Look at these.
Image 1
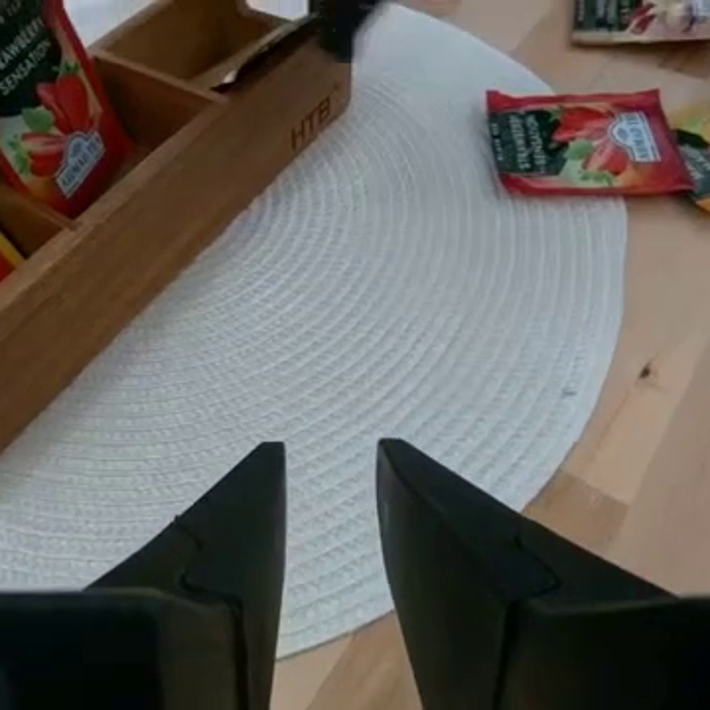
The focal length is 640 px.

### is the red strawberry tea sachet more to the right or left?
right

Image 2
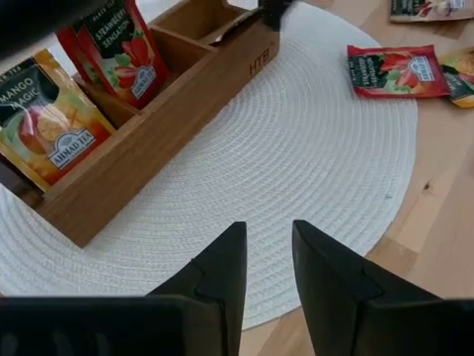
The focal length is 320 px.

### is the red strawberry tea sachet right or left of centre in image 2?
right

